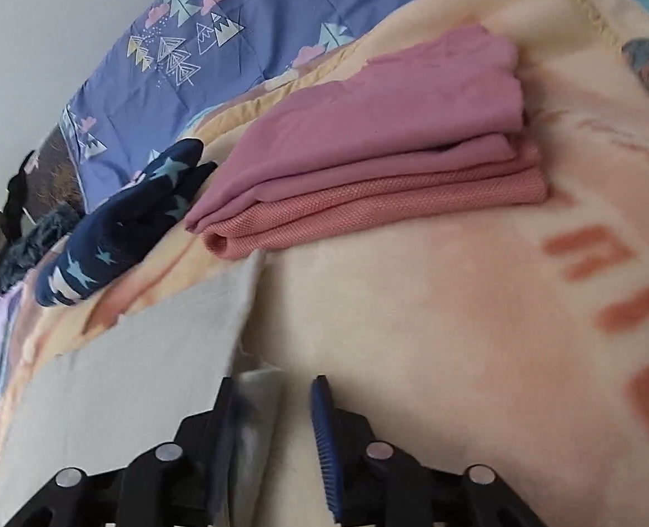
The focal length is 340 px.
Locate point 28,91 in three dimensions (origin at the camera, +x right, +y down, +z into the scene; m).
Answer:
(-1.127, -0.747, 0.835)

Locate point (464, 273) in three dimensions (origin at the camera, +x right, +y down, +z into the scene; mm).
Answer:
(50, 3, 114)

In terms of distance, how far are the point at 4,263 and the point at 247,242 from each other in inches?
55.45

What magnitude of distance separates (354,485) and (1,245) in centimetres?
367.0

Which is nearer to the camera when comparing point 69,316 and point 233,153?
point 233,153

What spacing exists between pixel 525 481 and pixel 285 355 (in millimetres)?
104

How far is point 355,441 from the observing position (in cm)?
7.9

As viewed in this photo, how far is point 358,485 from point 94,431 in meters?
0.195

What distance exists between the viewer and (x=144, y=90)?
79.1 centimetres

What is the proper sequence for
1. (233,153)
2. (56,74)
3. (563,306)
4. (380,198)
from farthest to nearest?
(56,74), (233,153), (380,198), (563,306)

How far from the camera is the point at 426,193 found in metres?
0.136

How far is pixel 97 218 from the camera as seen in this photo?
0.981 ft

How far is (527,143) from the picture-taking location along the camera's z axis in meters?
0.114

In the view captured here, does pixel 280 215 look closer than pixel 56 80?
Yes

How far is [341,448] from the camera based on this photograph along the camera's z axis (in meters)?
0.076

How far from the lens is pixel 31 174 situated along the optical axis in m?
0.969

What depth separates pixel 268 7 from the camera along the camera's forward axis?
0.654m

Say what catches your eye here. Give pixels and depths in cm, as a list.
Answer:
- light grey garment [148, 361]: 17.4 cm
